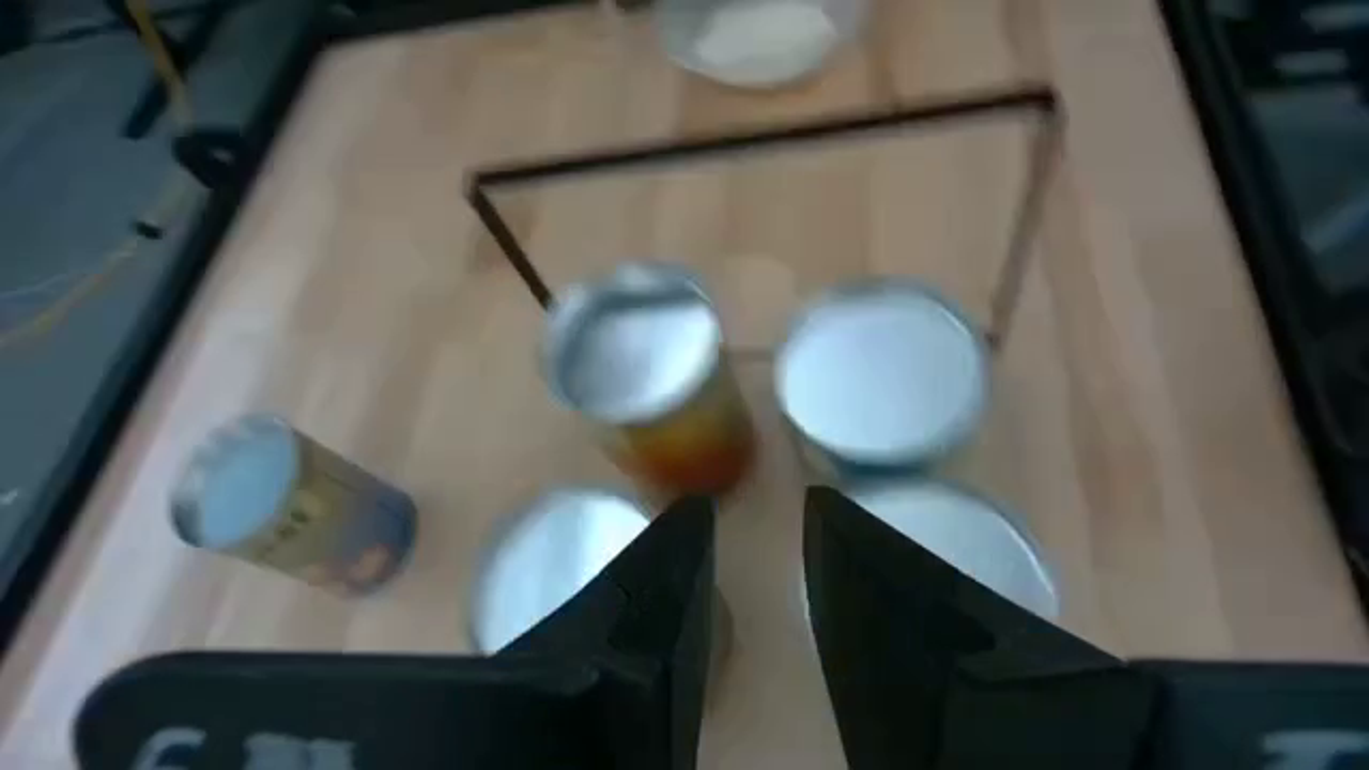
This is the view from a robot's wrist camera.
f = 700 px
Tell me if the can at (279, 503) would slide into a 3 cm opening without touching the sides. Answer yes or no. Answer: no
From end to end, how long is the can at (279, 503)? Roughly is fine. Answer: 11 cm
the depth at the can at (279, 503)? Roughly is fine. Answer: 31 cm
